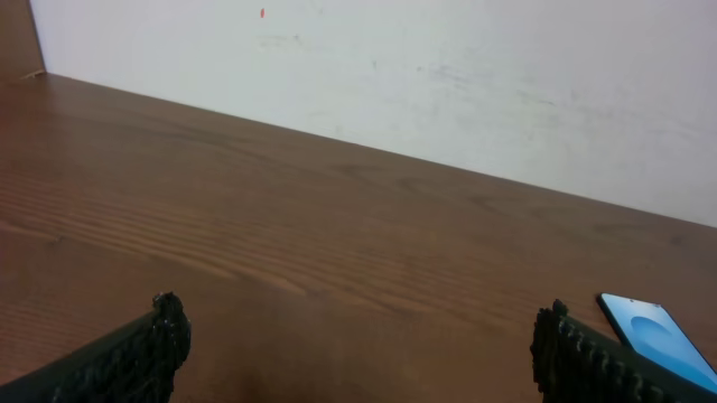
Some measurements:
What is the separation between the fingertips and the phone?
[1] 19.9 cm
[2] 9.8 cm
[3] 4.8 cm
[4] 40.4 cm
4
